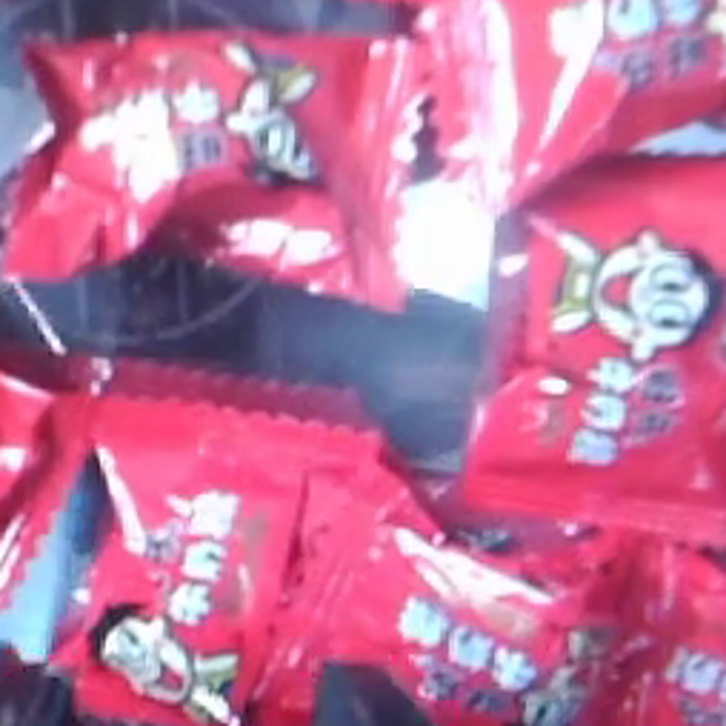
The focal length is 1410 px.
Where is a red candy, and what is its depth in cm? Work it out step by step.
Pixel: (604, 427)
Endpoints: (594, 520), (662, 158)
Apparent size = sqrt((662 - 594)^2 + (520 - 158)^2) = 368 px
Real size ≈ 3.8 cm
Depth = focal length * real size / apparent size = 1410 * 3.8 / 368 = 14.6 cm
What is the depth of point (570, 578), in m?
0.14
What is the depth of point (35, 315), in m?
0.15
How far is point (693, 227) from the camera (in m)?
0.14
